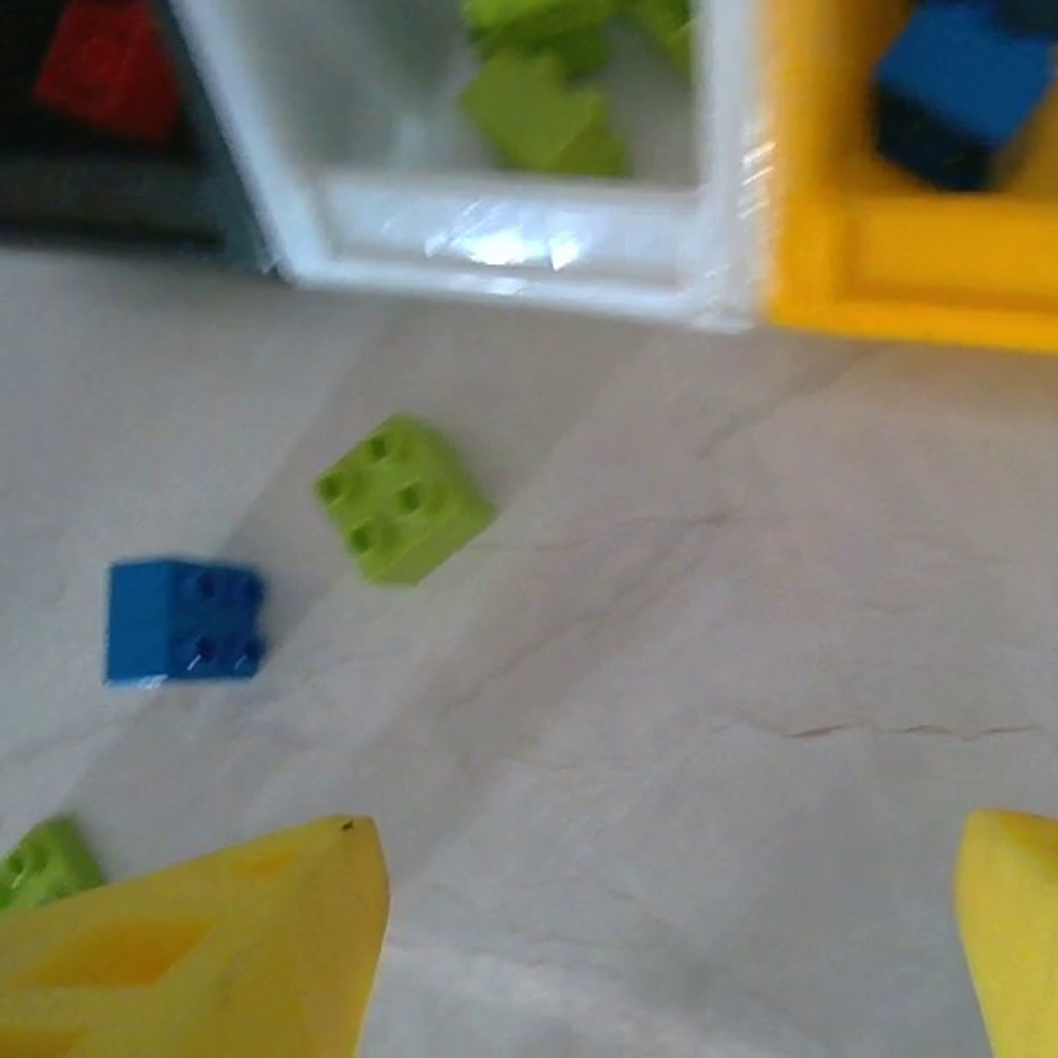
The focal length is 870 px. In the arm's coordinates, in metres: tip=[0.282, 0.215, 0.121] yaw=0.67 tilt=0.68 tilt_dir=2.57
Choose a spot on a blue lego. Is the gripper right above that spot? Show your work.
Blue lego: pixel (186, 620)
Spot straight below the gripper: (788, 769)
Error right in the image: about -0.146 m
Error up in the image: about 0.036 m
Image right, in the arm's axes = (cos(yaw), sin(yaw)) = (cos(0.67), sin(0.67)) = (0.784, 0.621)
Image up, in the arm's axes = (-sin(yaw), cos(yaw)) = (-0.621, 0.784)
Move = error right * image right + error up * image up = -0.146 * (0.784, 0.621) + 0.036 * (-0.621, 0.784) = (-0.137, -0.062) m
Goal = tip + move = (0.282, 0.215) + (-0.137, -0.062) = (0.145, 0.153) m
Length of the move = sqrt((-0.137)^2 + (-0.062)^2) = 0.150 m
Lined up (within 0.02 m)? 0.150 >= 0.02, so no
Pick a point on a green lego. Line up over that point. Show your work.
Green lego: pixel (404, 497)
Spot straight below the gripper: (788, 769)
Error right in the image: about -0.088 m
Error up in the image: about 0.065 m
Image right, in the arm's axes = (cos(yaw), sin(yaw)) = (cos(0.67), sin(0.67)) = (0.784, 0.621)
Image up, in the arm's axes = (-sin(yaw), cos(yaw)) = (-0.621, 0.784)
Move = error right * image right + error up * image up = -0.088 * (0.784, 0.621) + 0.065 * (-0.621, 0.784) = (-0.109, -0.004) m
Goal = tip + move = (0.282, 0.215) + (-0.109, -0.004) = (0.173, 0.211) m
Length of the move = sqrt((-0.109)^2 + (-0.004)^2) = 0.109 m
Lined up already (within 0.02 m)? 0.109 >= 0.02, so no
